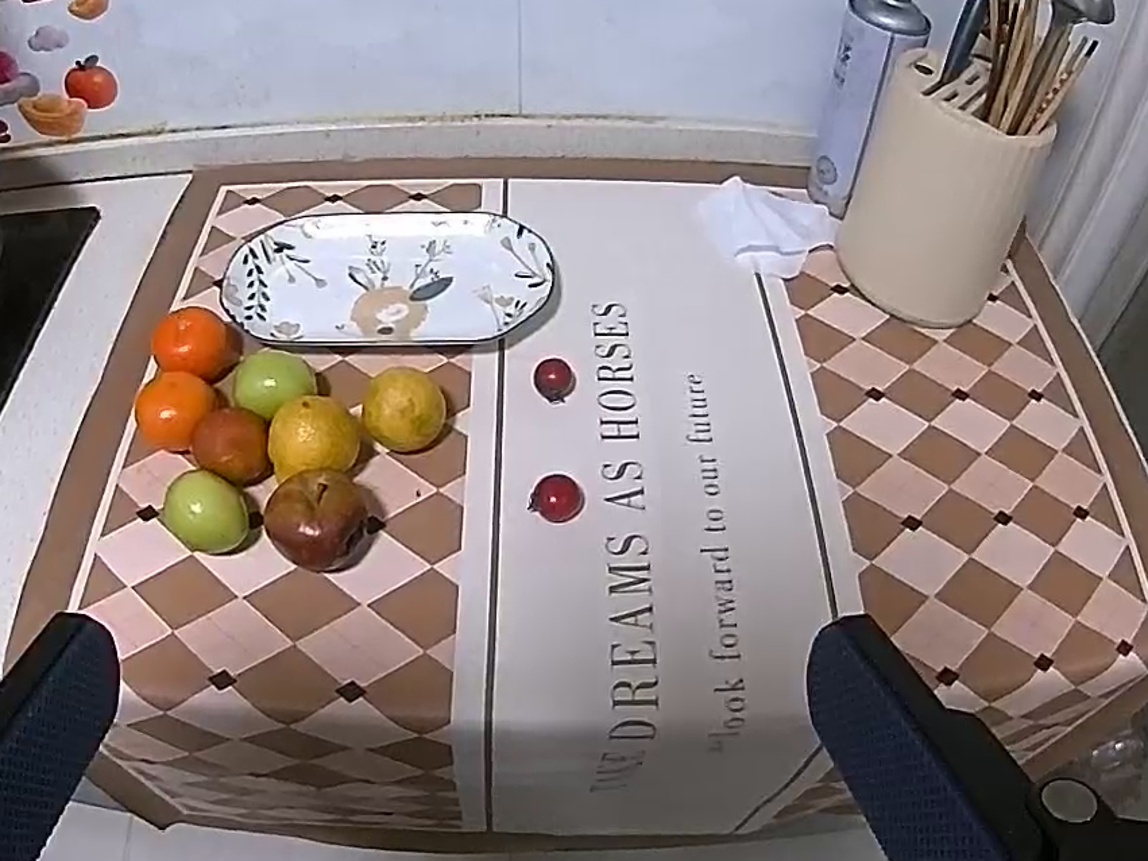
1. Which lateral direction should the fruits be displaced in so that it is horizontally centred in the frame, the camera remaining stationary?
Right.
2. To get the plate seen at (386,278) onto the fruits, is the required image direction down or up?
Down.
